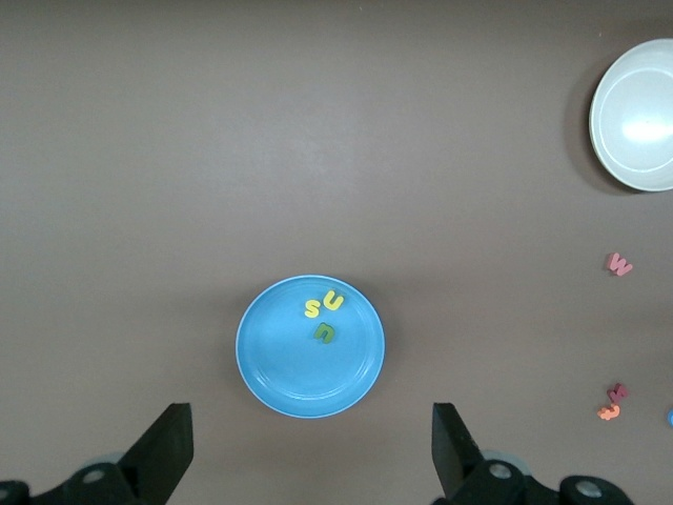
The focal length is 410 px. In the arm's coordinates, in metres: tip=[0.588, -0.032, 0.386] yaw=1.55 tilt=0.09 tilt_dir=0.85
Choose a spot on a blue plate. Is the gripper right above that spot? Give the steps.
Blue plate: pixel (309, 339)
Where the gripper would land: (313, 262)
Offset right in the picture ≈ -0.009 m
Offset up in the picture ≈ -0.106 m
Picture right, in the arm's axes = (cos(yaw), sin(yaw)) = (cos(1.55), sin(1.55)) = (0.021, 1.000)
Picture up, in the arm's axes = (-sin(yaw), cos(yaw)) = (-1.000, 0.021)
Move = offset right * picture right + offset up * picture up = -0.009 * (0.021, 1.000) + (-0.106) * (-1.000, 0.021) = (0.106, -0.011) m
Goal = tip + move = (0.588, -0.032) + (0.106, -0.011) = (0.694, -0.043) m
Distance to move = sqrt(0.106^2 + (-0.011)^2) = 0.107 m
Lined up (within 0.02 m)? 0.107 >= 0.02, so no
